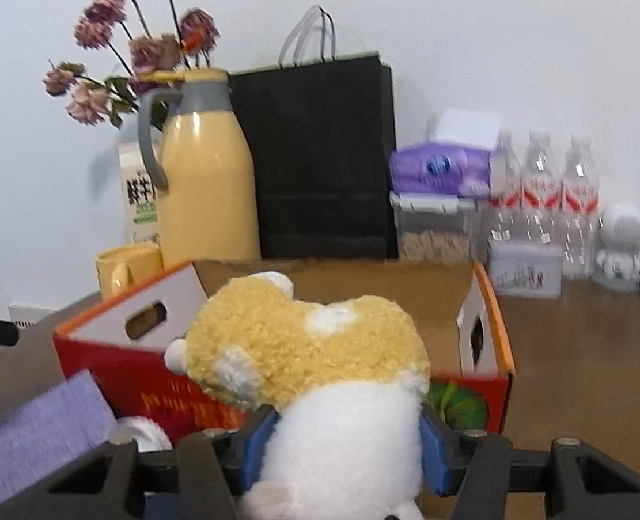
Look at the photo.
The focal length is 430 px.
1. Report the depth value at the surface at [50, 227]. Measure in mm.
983
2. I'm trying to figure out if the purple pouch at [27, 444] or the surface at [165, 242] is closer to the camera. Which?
purple pouch at [27, 444]
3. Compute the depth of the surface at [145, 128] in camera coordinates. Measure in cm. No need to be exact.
47
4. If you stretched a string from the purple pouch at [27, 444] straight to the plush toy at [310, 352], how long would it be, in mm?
215
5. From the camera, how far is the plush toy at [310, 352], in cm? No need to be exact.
14
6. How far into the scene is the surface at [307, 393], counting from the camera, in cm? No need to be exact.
13
